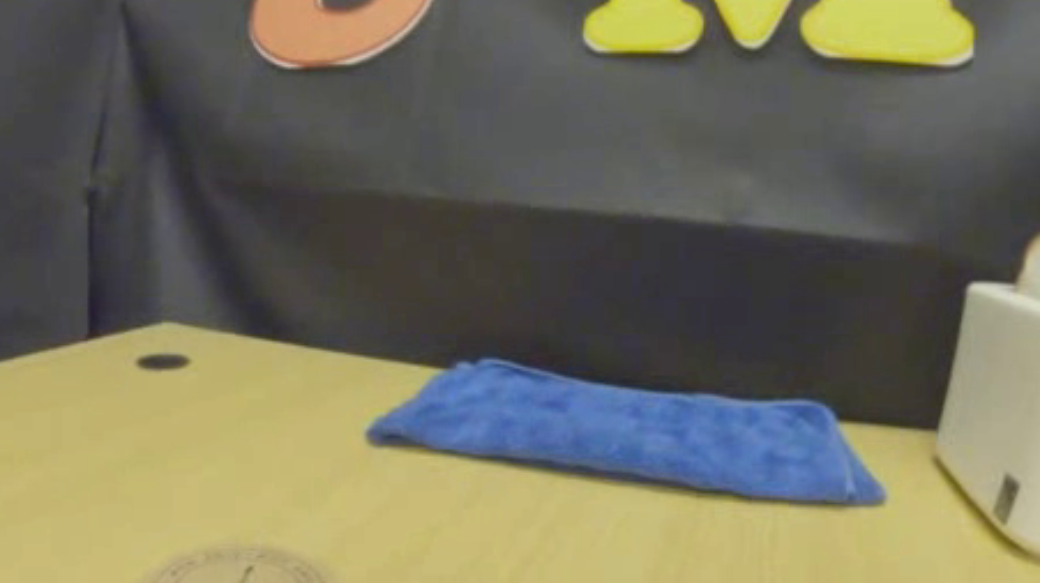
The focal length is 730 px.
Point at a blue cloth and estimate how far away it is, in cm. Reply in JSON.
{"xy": [762, 450], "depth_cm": 51.2}
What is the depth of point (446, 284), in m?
0.715
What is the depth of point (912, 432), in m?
0.617
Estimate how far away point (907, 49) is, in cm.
54.5
